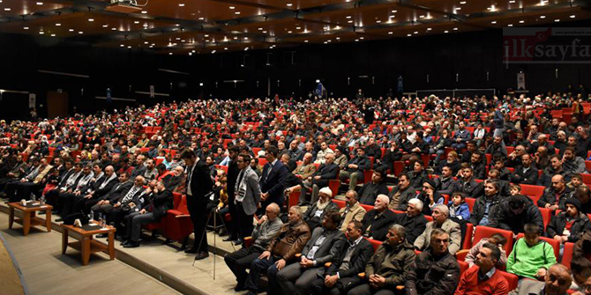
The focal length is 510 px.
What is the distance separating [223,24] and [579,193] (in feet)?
55.1

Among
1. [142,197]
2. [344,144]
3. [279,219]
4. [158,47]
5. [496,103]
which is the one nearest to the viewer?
[279,219]

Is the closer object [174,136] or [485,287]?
[485,287]

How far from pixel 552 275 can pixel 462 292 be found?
776 millimetres

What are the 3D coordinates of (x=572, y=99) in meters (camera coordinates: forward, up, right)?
(16.05, 1.54, 8.78)

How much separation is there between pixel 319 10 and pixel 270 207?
1284 cm

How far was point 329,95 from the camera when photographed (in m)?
27.2

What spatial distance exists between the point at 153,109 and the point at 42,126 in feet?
20.9

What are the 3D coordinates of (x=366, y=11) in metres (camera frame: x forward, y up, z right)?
(17.11, 4.60, 2.40)

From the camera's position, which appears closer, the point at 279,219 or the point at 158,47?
the point at 279,219

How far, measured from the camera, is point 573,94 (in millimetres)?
18141

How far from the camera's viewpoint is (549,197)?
6145 mm

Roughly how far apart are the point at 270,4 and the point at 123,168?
854 cm

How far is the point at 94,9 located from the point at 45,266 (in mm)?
11829

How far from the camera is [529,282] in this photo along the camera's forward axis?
407cm

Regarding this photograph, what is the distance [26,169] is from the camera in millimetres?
11414

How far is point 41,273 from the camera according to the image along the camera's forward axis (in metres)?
6.50

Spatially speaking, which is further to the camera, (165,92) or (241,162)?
(165,92)

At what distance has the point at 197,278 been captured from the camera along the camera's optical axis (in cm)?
573

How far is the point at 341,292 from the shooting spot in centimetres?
450

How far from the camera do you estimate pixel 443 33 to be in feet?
74.3

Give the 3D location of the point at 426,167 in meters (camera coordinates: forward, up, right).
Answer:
(10.24, -0.41, 2.65)

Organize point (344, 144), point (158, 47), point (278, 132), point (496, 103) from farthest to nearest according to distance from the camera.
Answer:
point (158, 47)
point (496, 103)
point (278, 132)
point (344, 144)
